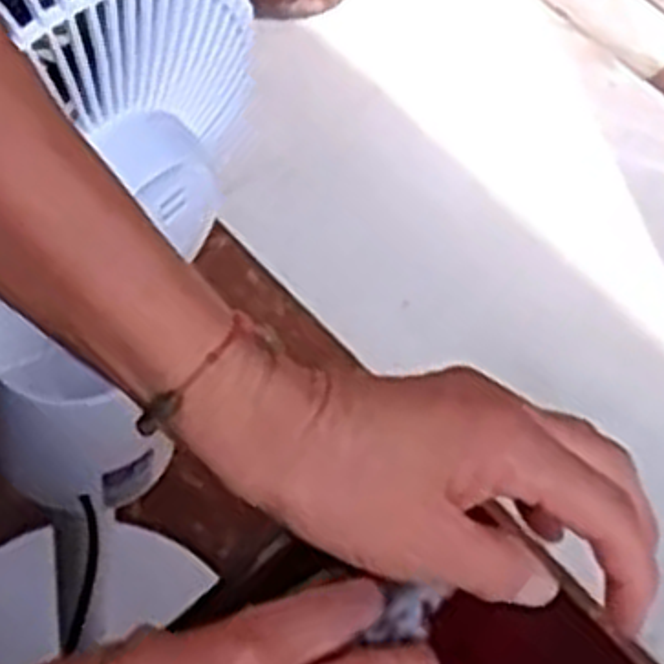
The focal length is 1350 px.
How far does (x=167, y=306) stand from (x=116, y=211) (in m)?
0.030

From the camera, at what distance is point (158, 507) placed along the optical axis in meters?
1.281

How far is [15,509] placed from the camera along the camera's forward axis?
127.8 centimetres

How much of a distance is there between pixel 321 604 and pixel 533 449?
10.1cm

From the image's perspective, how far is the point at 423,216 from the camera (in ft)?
4.927

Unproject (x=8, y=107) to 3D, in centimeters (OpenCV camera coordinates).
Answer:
(-8.6, -5.9, 35.0)

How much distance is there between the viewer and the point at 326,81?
1.539m

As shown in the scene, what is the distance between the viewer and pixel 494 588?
396 millimetres

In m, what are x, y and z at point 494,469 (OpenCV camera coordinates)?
(0.044, 0.037, 0.378)

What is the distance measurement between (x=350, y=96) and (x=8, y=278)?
3.960 ft

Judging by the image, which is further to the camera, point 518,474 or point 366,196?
point 366,196

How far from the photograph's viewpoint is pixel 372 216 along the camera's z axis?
1.492 metres

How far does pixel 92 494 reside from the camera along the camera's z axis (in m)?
0.695

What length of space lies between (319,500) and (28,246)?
10.5 centimetres

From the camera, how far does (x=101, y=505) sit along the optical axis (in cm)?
69.8

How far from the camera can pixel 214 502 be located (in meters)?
1.276

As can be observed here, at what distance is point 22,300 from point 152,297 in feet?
0.133

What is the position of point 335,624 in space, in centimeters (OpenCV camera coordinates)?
(0.1, 9.3, 44.2)
